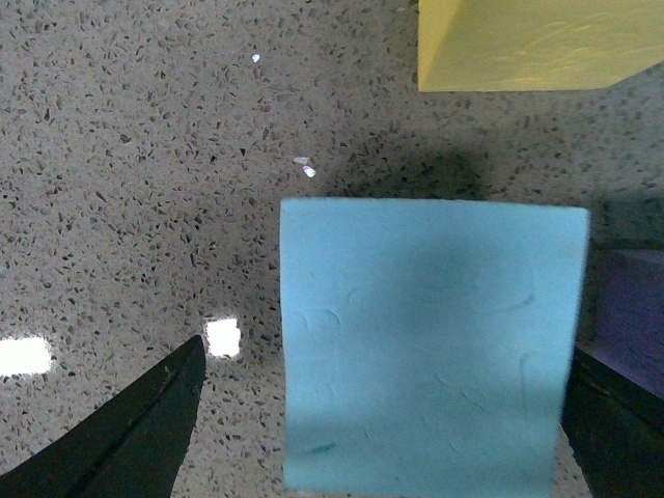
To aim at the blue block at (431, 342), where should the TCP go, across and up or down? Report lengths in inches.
right: 0.4 inches, up: 0.7 inches

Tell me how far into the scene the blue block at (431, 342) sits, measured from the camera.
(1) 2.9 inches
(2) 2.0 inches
1

